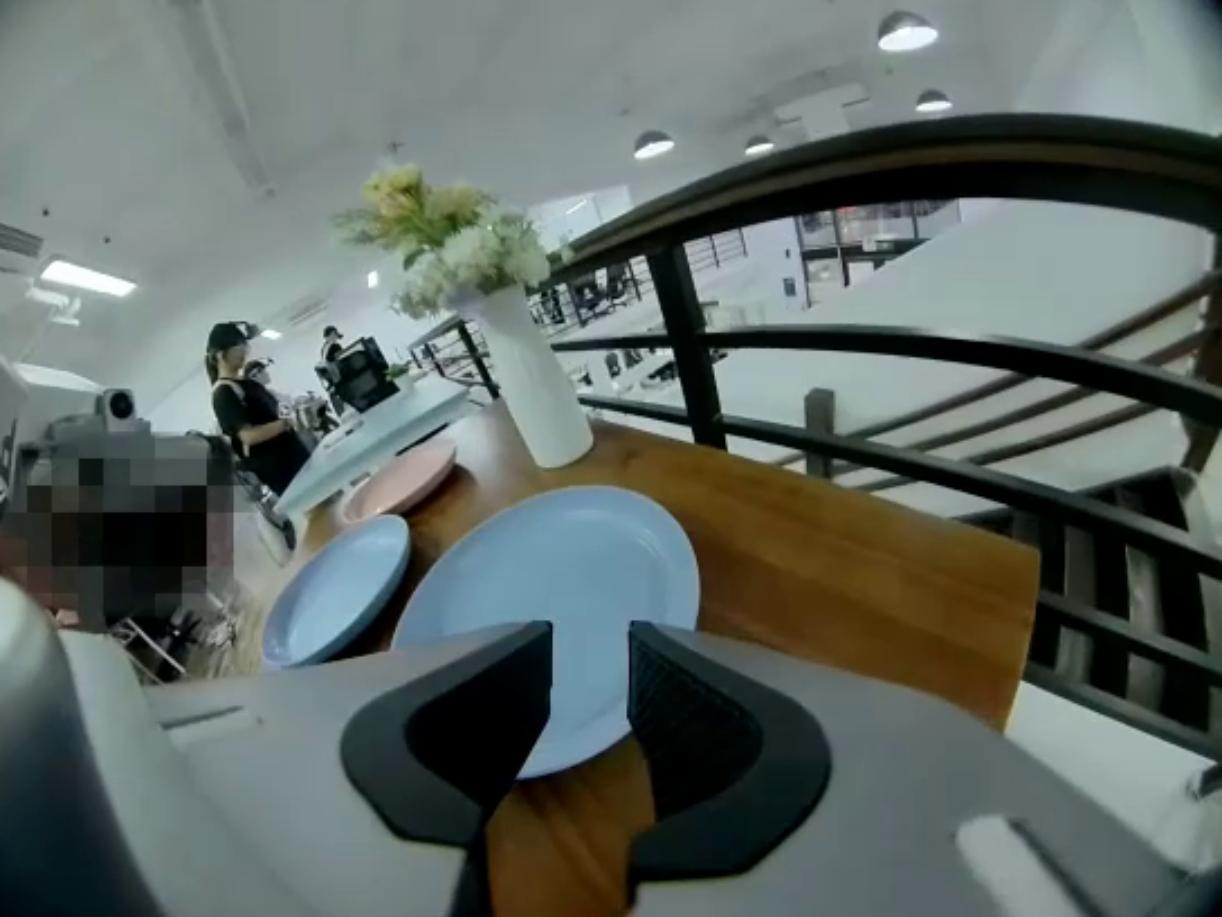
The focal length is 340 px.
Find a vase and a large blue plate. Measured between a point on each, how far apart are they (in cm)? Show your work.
Vase: pixel (537, 394), depth ~ 42.0 cm
Large blue plate: pixel (589, 563), depth ~ 26.3 cm
Offset across the image ~ 17.6 cm
Depth offset = 42.0 - 26.3 = 15.7 cm
Straight-line distance = sqrt(offset across the image**2 + depth offset**2) = sqrt(17.6**2 + 15.7**2) = 23.6 cm
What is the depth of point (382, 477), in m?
0.649
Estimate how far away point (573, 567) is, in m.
0.265
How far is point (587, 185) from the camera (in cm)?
414.8
